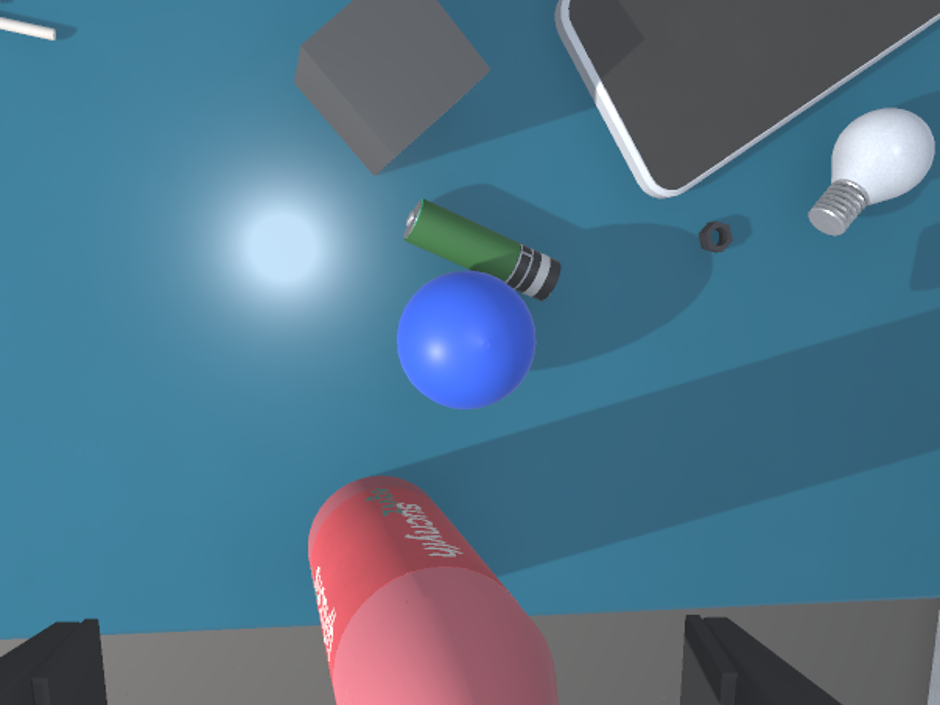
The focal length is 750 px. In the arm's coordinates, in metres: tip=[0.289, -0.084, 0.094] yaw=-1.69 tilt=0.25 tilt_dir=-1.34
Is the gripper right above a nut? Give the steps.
Nut: pixel (722, 237)
Spot straight below the gripper: (324, 475)
Gap right in the image ~ 0.142 m
Gap up in the image ~ 0.077 m
Image right, in the arm's axes = (cos(yaw), sin(yaw)) = (cos(-1.69), sin(-1.69)) = (-0.119, -0.993)
Image up, in the arm's axes = (-sin(yaw), cos(yaw)) = (0.993, -0.119)
Move = gap right * image right + gap up * image up = 0.142 * (-0.119, -0.993) + 0.077 * (0.993, -0.119) = (0.060, -0.150) m
New position = tip + move = (0.289, -0.084) + (0.060, -0.150) = (0.349, -0.234) m
Length of the move = sqrt(0.060**2 + (-0.150)**2) = 0.162 m
Lined up (within 0.02 m)? 0.162 >= 0.02, so no
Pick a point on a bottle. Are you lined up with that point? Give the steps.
Bottle: pixel (424, 629)
Spot straight below the gripper: (324, 475)
Gap right in the image ~ 0.010 m
Gap up in the image ~ -0.005 m
Image right, in the arm's axes = (cos(yaw), sin(yaw)) = (cos(-1.69), sin(-1.69)) = (-0.119, -0.993)
Image up, in the arm's axes = (-sin(yaw), cos(yaw)) = (0.993, -0.119)
Move = gap right * image right + gap up * image up = 0.010 * (-0.119, -0.993) + (-0.005) * (0.993, -0.119) = (-0.006, -0.009) m
New position = tip + move = (0.289, -0.084) + (-0.006, -0.009) = (0.283, -0.093) m
Length of the move = sqrt((-0.006)**2 + (-0.009)**2) = 0.011 m
Lined up (within 0.02 m)? 0.011 < 0.02, so yes
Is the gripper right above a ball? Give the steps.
Ball: pixel (466, 340)
Spot straight below the gripper: (324, 475)
Gap right in the image ~ 0.036 m
Gap up in the image ~ 0.046 m
Image right, in the arm's axes = (cos(yaw), sin(yaw)) = (cos(-1.69), sin(-1.69)) = (-0.119, -0.993)
Image up, in the arm's axes = (-sin(yaw), cos(yaw)) = (0.993, -0.119)
Move = gap right * image right + gap up * image up = 0.036 * (-0.119, -0.993) + 0.046 * (0.993, -0.119) = (0.041, -0.041) m
New position = tip + move = (0.289, -0.084) + (0.041, -0.041) = (0.330, -0.125) m
Length of the move = sqrt(0.041**2 + (-0.041)**2) = 0.058 m
Lined up (within 0.02 m)? 0.058 >= 0.02, so no
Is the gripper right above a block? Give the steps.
Block: pixel (386, 73)
Spot straight below the gripper: (324, 475)
Gap right in the image ~ 0.015 m
Gap up in the image ~ 0.117 m
Image right, in the arm's axes = (cos(yaw), sin(yaw)) = (cos(-1.69), sin(-1.69)) = (-0.119, -0.993)
Image up, in the arm's axes = (-sin(yaw), cos(yaw)) = (0.993, -0.119)
Move = gap right * image right + gap up * image up = 0.015 * (-0.119, -0.993) + 0.117 * (0.993, -0.119) = (0.114, -0.029) m
New position = tip + move = (0.289, -0.084) + (0.114, -0.029) = (0.403, -0.113) m
Length of the move = sqrt(0.114**2 + (-0.029)**2) = 0.118 m
Lined up (within 0.02 m)? 0.118 >= 0.02, so no
